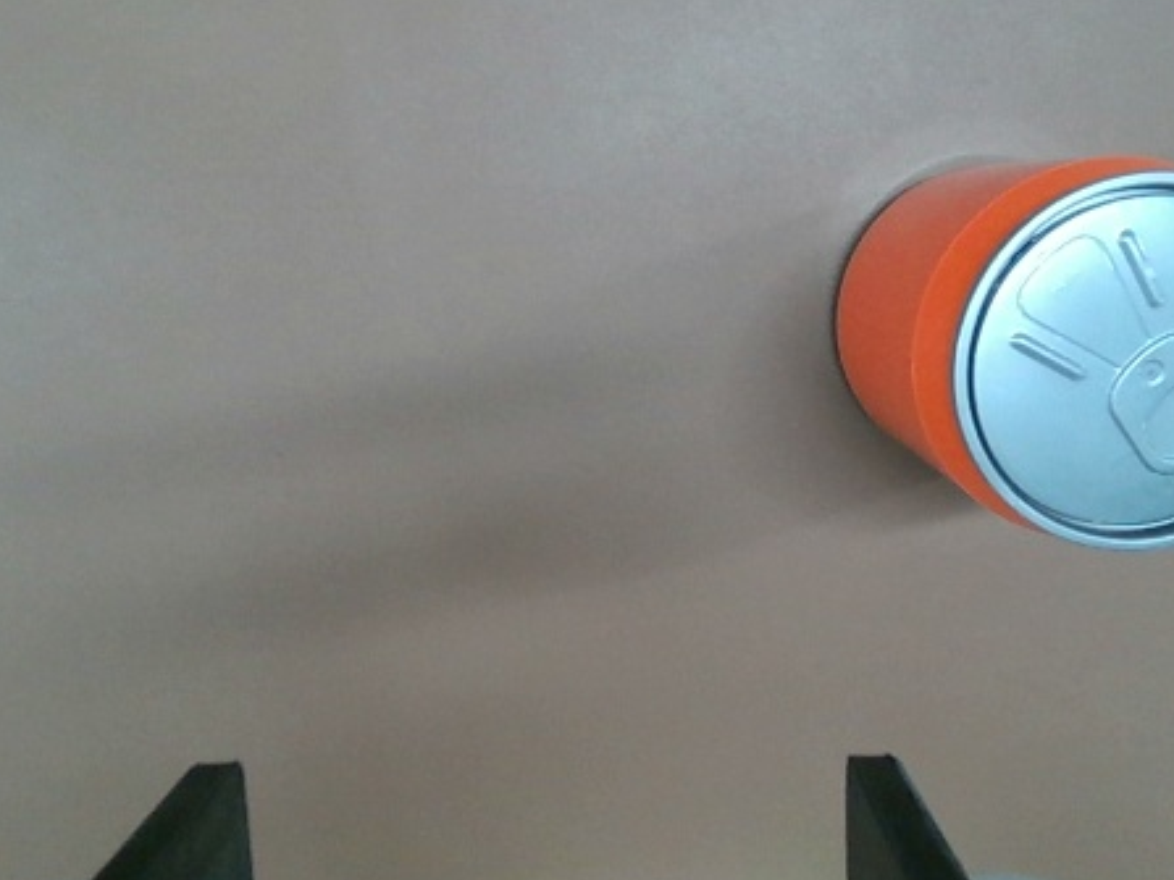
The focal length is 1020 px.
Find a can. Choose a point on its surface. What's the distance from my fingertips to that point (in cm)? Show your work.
Where the fingertips would meet: at (549, 773), depth ≈ 16.4 cm
Can: at (1096, 340), depth ≈ 43.3 cm
Ahead = object depth − fingertip depth = 43.3 − 16.4 = 26.9 cm
Right of the fingertips ≈ 21.6 cm
Down from the fingertips ≈ -8.7 cm
Total distance = √(ahead² + right² + down²) = √(26.9² + 21.6² + (-8.7)²) = 35.6 cm
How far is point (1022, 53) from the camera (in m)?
0.599
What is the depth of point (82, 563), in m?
0.667
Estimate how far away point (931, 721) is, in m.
0.685
